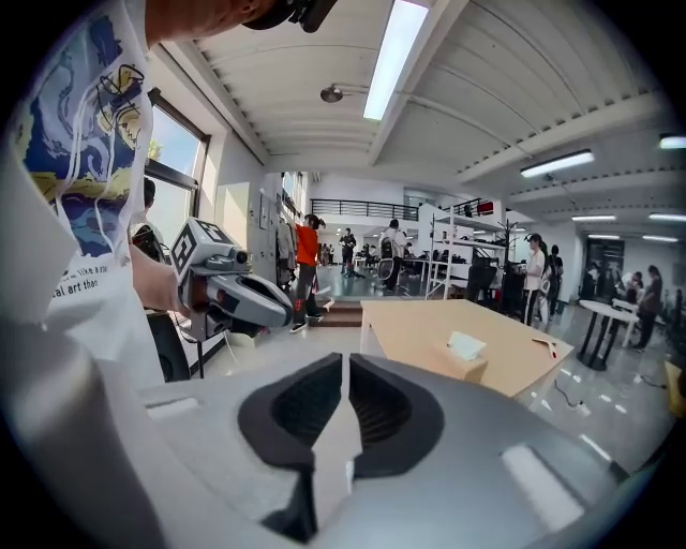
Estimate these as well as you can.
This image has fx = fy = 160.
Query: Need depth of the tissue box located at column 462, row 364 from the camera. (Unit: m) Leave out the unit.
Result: 0.37
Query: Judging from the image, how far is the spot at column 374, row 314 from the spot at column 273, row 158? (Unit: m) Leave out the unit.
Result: 3.12
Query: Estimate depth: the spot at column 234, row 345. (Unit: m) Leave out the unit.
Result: 1.60
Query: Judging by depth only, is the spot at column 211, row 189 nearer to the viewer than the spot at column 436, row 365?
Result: no
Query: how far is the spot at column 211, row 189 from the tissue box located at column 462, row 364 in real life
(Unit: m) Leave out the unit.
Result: 2.39
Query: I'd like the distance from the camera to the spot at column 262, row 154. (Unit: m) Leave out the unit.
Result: 2.16
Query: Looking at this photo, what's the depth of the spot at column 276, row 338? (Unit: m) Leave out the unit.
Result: 1.92
